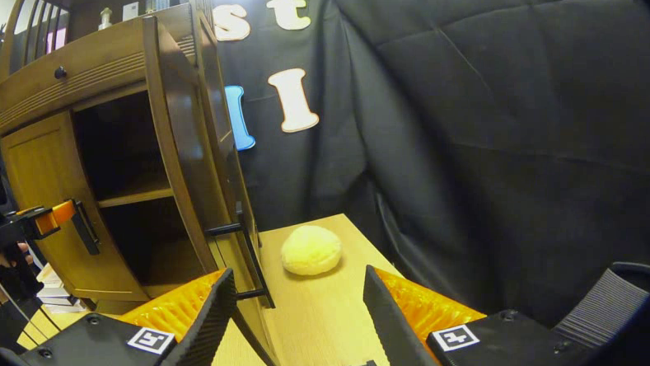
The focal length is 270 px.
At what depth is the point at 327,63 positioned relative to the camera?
1122 millimetres

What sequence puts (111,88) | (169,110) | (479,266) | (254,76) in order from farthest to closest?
(254,76), (479,266), (111,88), (169,110)

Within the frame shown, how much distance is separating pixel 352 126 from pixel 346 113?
0.073 m

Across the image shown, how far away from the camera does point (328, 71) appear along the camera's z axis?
1.128 metres

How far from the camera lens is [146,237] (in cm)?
77.6

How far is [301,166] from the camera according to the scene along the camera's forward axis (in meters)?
1.171

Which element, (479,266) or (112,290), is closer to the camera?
(112,290)

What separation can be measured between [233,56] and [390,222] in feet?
3.473

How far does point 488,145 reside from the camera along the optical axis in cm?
55.9

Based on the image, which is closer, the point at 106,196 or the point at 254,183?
the point at 106,196

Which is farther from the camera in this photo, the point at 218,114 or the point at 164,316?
the point at 218,114

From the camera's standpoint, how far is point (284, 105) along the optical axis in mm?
1090

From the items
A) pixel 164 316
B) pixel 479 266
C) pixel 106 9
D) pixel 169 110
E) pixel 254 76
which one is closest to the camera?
pixel 164 316

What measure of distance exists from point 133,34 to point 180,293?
1.587 feet

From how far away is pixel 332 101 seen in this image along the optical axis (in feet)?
3.776

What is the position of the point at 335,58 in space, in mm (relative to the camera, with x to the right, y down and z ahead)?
(62, -652, 1111)

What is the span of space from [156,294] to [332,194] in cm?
88.9

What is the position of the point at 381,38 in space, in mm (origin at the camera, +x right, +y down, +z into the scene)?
(217, -580, 806)

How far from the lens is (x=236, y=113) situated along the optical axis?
956mm

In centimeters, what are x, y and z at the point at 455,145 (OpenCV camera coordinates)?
(36.8, -11.1, 67.4)

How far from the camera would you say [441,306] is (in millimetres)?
97

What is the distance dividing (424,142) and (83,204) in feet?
3.215

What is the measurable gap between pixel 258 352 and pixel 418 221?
0.828m
